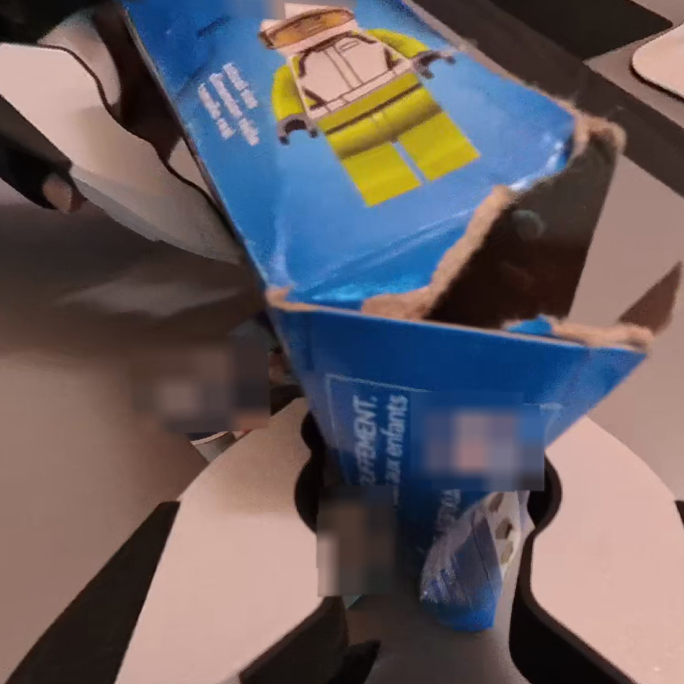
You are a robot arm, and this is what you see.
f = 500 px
From the lens, the point at (489, 216) is about 0.064 metres away.
The point at (161, 455) has a depth from the camera of 0.224 metres.
The range from the camera to the point at (106, 392) is 0.253 metres.
Of the point at (326, 635) and the point at (218, 515), the more distant from the viewpoint is the point at (218, 515).
In the real scene, the point at (218, 515) and the point at (161, 455) are separated by 0.147 metres, point to point.
